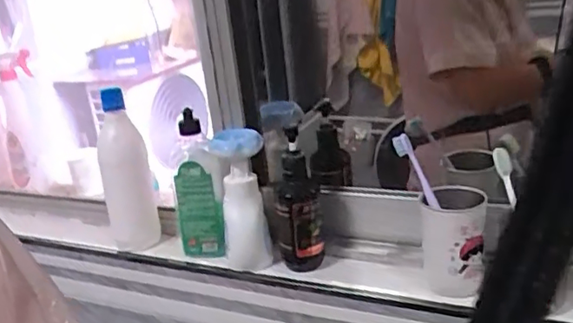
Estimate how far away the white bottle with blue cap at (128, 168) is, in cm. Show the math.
Opposite edges: (109, 87), (140, 250)
Real size ≈ 25.6 cm
Size in pixels = √((140 - 109)² + (250 - 87)²) = 166 px
Focal length ≈ 590 px
Depth = focal length × real size / size in pixels = 590 × 25.6 / 166 = 91.0 cm
